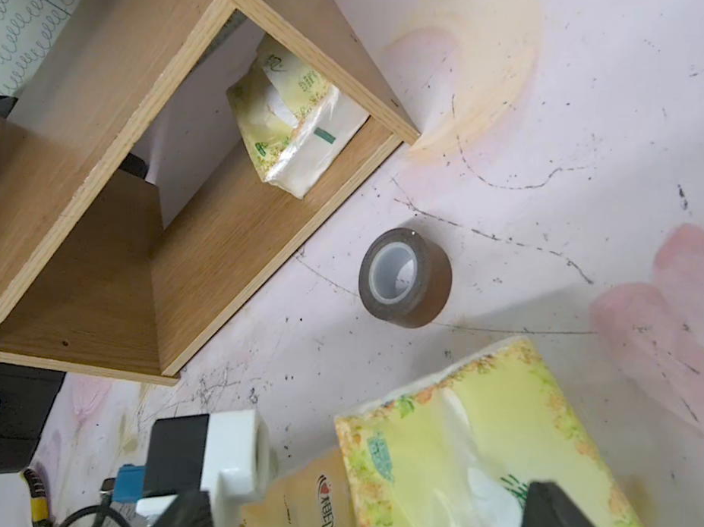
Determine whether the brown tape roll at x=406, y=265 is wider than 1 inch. yes
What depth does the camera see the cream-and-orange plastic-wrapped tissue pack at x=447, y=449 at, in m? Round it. 0.21 metres
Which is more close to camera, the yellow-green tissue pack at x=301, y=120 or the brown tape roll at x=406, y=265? the brown tape roll
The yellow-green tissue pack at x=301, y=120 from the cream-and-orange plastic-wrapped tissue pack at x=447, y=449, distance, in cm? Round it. 24 centimetres
